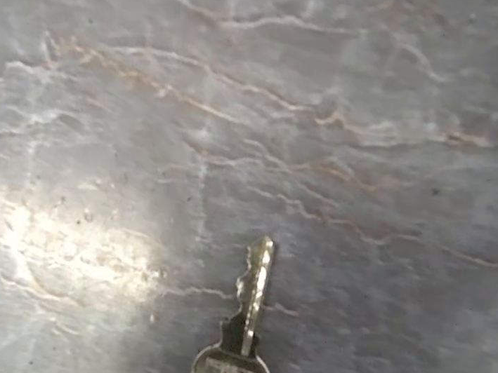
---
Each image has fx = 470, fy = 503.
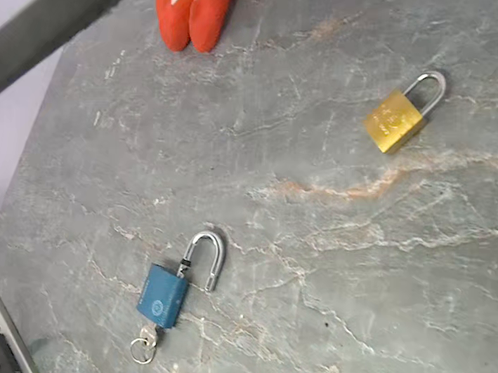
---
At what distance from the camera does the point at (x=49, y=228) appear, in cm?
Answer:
I'd estimate 49.5cm.
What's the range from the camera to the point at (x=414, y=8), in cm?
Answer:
Close to 28.3cm.
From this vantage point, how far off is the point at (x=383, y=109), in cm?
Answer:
Its depth is about 26.1cm.
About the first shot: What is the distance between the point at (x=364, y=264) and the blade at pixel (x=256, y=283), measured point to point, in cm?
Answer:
Estimated: 2.5cm.
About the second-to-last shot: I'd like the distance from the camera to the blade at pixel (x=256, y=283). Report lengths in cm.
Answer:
Roughly 10.9cm from the viewpoint.
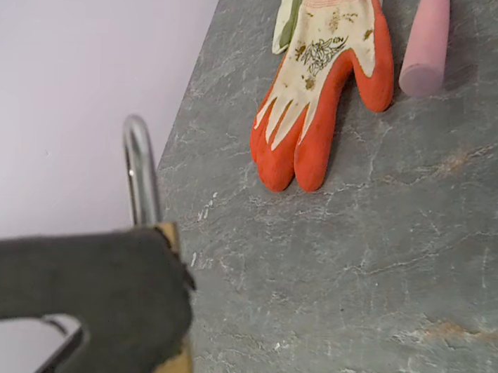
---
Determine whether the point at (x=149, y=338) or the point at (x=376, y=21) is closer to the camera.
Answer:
The point at (x=149, y=338) is in front.
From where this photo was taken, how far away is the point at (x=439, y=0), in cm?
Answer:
Somewhere near 35.2cm.
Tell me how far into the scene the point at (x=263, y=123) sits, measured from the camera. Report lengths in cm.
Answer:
The camera is 44.9cm from the point at (x=263, y=123).
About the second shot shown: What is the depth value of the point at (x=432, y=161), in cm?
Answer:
Approximately 24.6cm.
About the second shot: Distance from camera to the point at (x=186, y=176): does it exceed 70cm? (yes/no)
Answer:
no
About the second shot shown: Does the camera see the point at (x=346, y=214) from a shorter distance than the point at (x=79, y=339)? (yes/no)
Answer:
yes
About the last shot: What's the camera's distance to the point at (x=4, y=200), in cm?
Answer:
I'd estimate 57.5cm.
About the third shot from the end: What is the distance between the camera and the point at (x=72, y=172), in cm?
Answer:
Looks like 10.9cm.
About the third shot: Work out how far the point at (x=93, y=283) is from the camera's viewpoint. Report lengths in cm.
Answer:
About 6.3cm from the camera.
